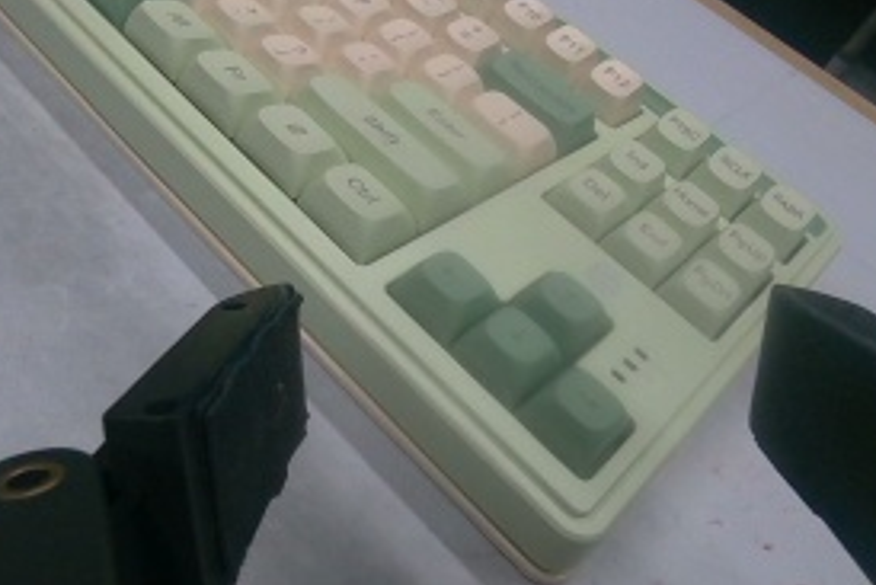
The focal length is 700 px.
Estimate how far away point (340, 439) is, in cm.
14.7
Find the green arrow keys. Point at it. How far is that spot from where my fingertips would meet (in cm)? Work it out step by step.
Where the fingertips would meet: at (530, 350), depth ≈ 11.2 cm
Green arrow keys: at (519, 350), depth ≈ 14.0 cm
Ahead = object depth − fingertip depth = 14.0 − 11.2 = 2.8 cm
Right of the fingertips ≈ 0.0 cm
Down from the fingertips ≈ 0.2 cm
Distance = √(ahead² + right² + down²) = √(2.8² + 0.0² + 0.2²) = 2.8 cm
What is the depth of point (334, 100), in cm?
17.2
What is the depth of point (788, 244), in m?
0.197
